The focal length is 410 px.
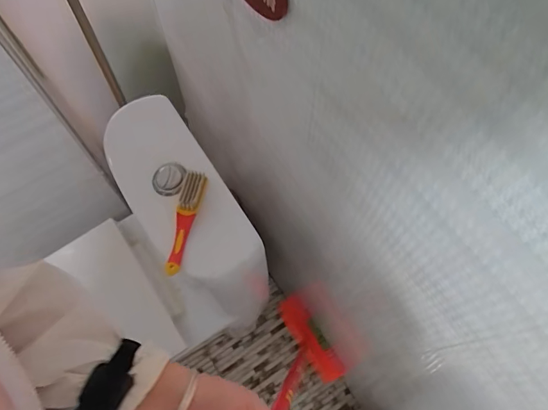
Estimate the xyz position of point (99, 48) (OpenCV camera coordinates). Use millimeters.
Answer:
(-378, -340, 887)

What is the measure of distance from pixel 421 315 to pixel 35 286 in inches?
16.49

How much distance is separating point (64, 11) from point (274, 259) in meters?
0.869

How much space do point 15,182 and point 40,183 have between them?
0.061 meters

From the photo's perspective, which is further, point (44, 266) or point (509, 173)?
point (44, 266)

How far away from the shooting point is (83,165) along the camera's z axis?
3.038 feet

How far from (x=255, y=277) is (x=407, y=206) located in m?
0.577

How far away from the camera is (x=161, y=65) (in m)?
1.127

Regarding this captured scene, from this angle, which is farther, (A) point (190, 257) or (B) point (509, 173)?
(A) point (190, 257)

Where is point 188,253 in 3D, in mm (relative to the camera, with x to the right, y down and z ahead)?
(-127, 72, 604)

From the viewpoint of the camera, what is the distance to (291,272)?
125.2 centimetres

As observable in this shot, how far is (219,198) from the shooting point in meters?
0.639

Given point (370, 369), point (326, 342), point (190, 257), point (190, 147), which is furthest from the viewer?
point (370, 369)

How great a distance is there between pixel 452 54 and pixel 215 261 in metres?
0.438

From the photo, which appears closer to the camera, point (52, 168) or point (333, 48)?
point (333, 48)

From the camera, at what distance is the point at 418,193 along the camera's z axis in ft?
1.207

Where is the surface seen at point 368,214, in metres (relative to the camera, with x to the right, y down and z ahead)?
(0.112, 0.011, 0.482)

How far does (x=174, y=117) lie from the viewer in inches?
28.64

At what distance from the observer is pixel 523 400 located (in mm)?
398

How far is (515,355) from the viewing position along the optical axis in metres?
0.372

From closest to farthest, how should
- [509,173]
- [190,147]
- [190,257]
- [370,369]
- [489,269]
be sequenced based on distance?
[509,173]
[489,269]
[190,257]
[190,147]
[370,369]

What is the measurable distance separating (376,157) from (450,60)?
15.0 centimetres

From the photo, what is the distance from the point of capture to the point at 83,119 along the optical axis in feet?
3.563
